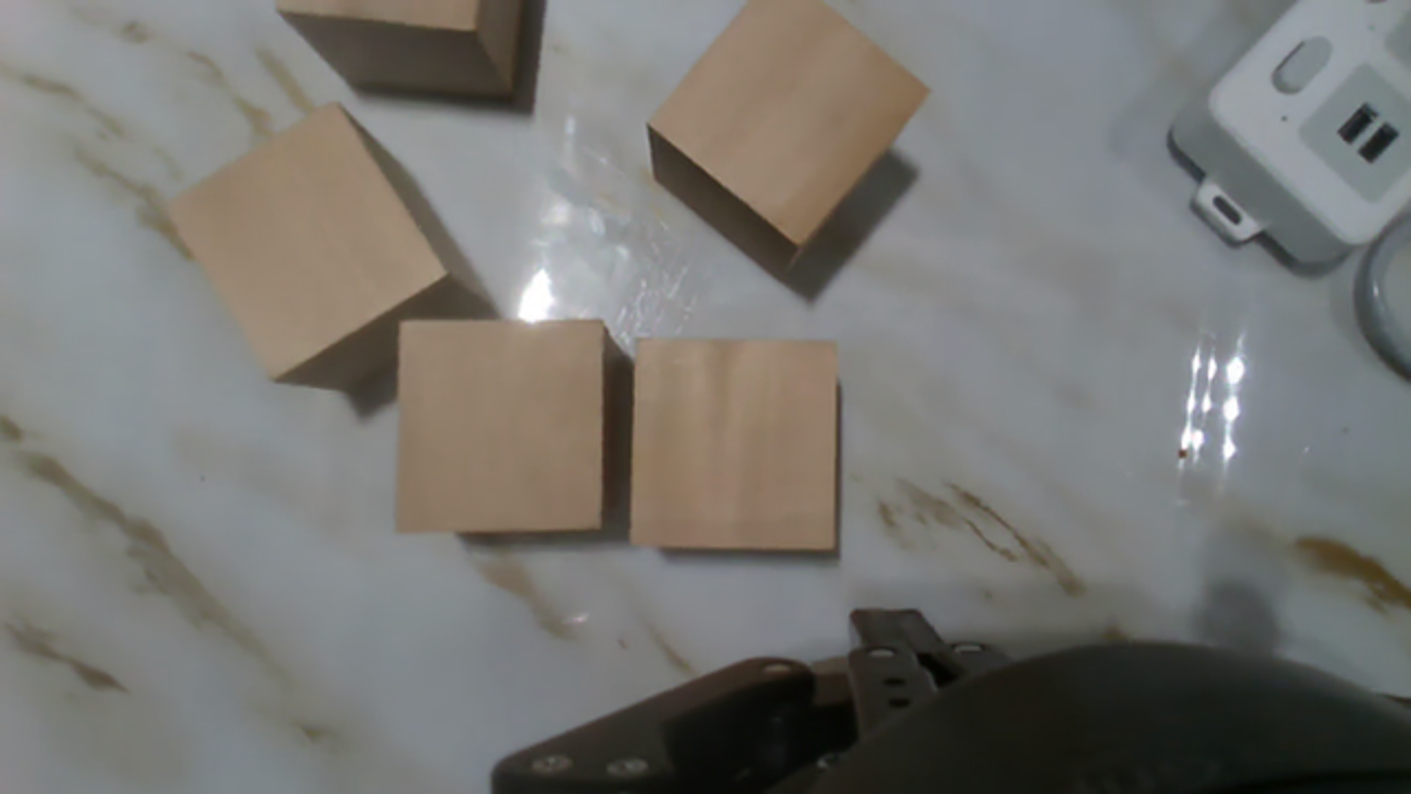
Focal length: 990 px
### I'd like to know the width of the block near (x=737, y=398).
58 millimeters.

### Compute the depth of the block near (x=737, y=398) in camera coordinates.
286 millimeters.

